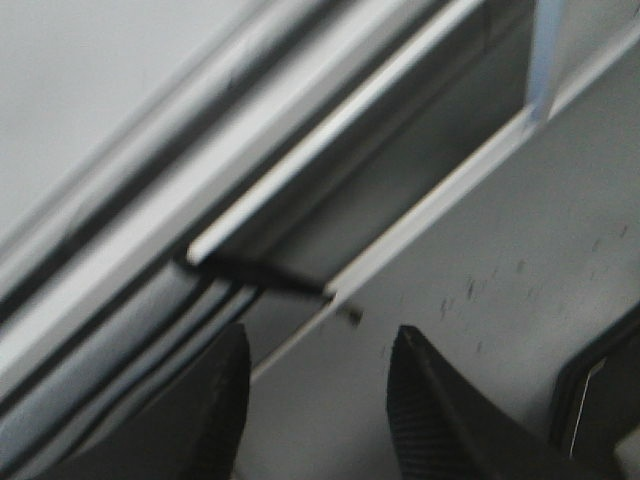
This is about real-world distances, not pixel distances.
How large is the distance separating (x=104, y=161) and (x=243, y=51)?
6.7 centimetres

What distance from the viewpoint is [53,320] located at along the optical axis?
0.237 meters

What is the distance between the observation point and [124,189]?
20.7 centimetres

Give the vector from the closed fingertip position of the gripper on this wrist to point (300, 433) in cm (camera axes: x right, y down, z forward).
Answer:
(-3.8, 37.2, 82.6)

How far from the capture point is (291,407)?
935 mm

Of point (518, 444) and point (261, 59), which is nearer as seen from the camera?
point (518, 444)

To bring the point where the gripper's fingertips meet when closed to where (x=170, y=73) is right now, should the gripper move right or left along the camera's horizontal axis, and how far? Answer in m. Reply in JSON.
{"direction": "left", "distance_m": 0.053}

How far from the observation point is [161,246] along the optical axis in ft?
0.804

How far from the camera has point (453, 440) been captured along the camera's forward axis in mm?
72

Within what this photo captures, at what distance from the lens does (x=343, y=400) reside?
0.926 m

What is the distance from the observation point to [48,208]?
188 millimetres

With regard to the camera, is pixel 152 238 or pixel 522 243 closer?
pixel 152 238

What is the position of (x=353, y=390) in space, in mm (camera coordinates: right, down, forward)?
(61, 319, 926)

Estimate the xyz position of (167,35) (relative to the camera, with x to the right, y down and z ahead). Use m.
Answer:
(-0.051, -0.061, 0.165)

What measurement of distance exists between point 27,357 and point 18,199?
10.9cm

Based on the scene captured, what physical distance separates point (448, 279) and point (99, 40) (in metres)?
0.839

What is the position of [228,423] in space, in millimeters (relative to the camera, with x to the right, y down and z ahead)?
(-17, 38, 92)

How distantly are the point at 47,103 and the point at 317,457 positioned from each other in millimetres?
923

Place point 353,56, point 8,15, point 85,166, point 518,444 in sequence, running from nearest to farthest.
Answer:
point 518,444 < point 8,15 < point 85,166 < point 353,56

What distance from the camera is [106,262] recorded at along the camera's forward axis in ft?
0.768

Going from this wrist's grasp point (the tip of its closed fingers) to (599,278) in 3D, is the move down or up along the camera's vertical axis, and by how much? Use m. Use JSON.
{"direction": "down", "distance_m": 0.071}

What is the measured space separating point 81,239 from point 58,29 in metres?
0.103

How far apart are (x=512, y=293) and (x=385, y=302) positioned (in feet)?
0.743

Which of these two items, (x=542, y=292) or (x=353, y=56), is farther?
(x=542, y=292)

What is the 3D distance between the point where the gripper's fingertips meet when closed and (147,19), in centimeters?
11.7

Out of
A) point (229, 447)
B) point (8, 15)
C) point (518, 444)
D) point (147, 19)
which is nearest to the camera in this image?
point (518, 444)

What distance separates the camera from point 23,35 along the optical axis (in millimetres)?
136
